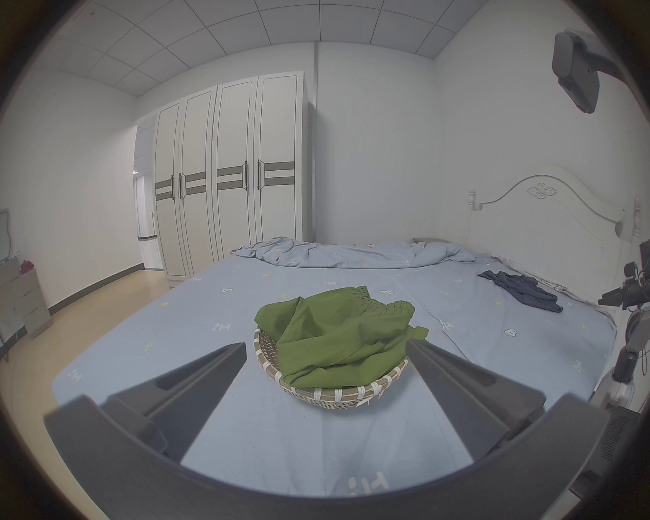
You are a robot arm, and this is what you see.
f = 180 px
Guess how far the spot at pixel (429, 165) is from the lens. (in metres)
The spot at pixel (429, 165) sits about 1.680 metres away.
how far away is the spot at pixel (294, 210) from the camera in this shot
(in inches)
Around 53.1 inches.
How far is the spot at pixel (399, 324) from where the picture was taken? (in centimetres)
I'd estimate 27.6 centimetres.
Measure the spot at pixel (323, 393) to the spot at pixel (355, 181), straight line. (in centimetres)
I'd say 189.3 centimetres.
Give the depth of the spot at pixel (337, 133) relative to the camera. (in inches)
Close to 63.3 inches.
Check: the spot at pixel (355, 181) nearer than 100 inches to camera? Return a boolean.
true
